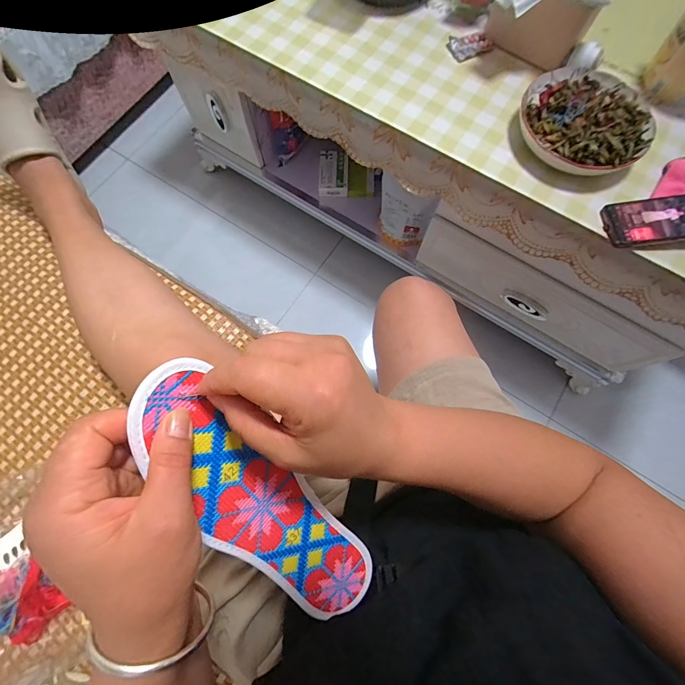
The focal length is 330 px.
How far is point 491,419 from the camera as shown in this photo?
271mm

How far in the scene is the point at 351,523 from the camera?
0.35 m

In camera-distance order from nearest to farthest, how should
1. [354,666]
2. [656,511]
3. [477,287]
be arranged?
[656,511]
[354,666]
[477,287]

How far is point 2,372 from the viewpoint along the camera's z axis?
513mm

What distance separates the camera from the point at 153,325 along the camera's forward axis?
17.39 inches

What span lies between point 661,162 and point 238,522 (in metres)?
0.81

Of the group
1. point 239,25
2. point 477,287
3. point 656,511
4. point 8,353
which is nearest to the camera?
point 656,511

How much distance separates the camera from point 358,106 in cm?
59.1

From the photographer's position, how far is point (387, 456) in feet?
0.69

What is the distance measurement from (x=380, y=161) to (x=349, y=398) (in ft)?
2.01

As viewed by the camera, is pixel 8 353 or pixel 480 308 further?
pixel 480 308

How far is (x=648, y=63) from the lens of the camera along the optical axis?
0.61 metres

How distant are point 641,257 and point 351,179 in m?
0.70

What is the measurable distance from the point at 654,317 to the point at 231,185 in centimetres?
124.9

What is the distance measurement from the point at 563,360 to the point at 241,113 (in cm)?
104.3

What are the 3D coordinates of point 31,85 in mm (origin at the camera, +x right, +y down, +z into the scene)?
(-809, -669, 864)

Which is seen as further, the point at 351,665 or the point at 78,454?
the point at 351,665

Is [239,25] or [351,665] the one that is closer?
[351,665]

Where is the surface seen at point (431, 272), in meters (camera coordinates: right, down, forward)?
(0.244, -0.192, 0.916)

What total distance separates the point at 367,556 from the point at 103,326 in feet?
1.39

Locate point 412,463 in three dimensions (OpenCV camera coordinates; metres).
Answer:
(0.046, 0.080, 0.220)

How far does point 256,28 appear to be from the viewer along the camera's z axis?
2.092 ft

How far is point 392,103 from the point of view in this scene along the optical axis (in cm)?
59.7
